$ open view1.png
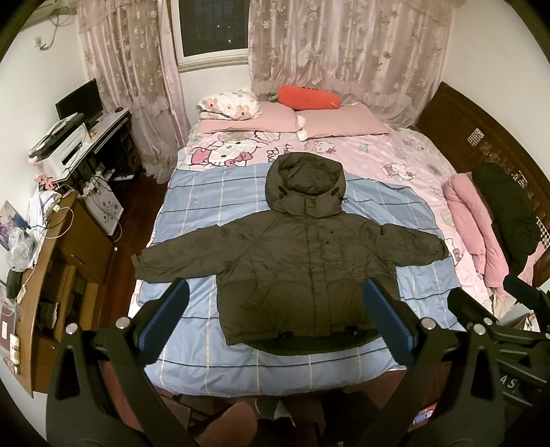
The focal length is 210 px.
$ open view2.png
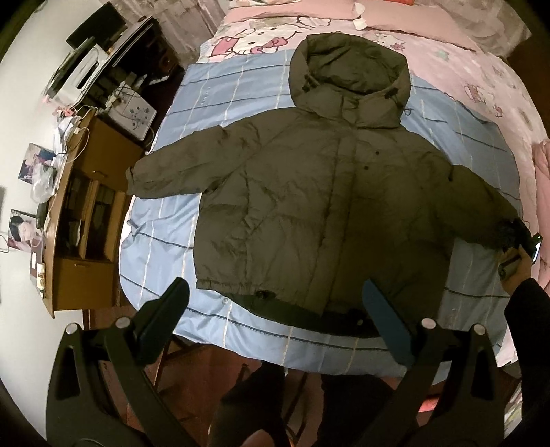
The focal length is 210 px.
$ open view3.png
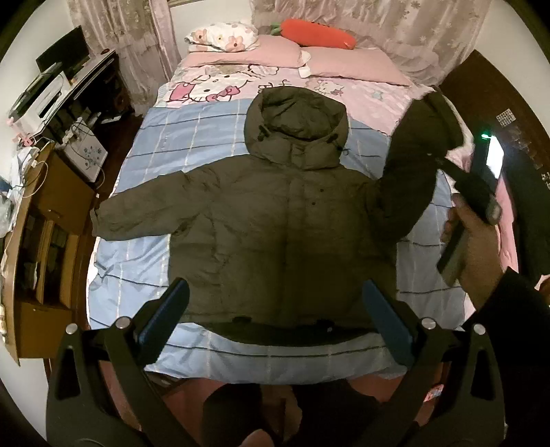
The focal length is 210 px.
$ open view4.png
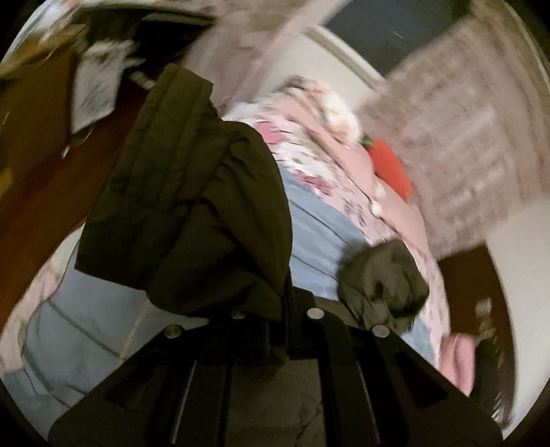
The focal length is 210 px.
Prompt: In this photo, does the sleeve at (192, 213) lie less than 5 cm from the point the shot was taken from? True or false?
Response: False.

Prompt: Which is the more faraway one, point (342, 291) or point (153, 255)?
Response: Point (342, 291).

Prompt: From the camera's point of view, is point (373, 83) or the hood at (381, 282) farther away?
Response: Point (373, 83).

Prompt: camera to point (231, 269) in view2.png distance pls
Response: 44.8 cm.

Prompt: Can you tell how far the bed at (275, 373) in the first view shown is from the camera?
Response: 49.0 cm.

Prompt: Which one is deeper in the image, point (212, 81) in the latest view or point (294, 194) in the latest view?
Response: Point (212, 81) in the latest view.

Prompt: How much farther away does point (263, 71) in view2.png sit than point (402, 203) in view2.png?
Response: 18.7 cm.

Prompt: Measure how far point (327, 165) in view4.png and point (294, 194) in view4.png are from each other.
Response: 37.8 cm.

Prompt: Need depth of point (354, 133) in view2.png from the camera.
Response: 46.8 cm.

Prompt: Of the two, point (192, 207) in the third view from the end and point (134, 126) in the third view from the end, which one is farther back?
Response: Point (134, 126) in the third view from the end.

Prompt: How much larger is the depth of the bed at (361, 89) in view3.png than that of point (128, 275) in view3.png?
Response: 40.3 cm.

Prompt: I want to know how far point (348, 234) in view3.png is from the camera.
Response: 56.0 cm.

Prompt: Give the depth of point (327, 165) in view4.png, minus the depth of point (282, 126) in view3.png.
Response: 26.0 cm.

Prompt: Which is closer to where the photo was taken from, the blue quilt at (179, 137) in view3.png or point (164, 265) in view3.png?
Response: Point (164, 265) in view3.png.

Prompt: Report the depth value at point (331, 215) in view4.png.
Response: 64.2 cm.

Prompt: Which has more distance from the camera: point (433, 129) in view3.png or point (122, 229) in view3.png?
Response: Point (122, 229) in view3.png.

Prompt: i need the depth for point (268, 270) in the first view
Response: 67.7 cm.

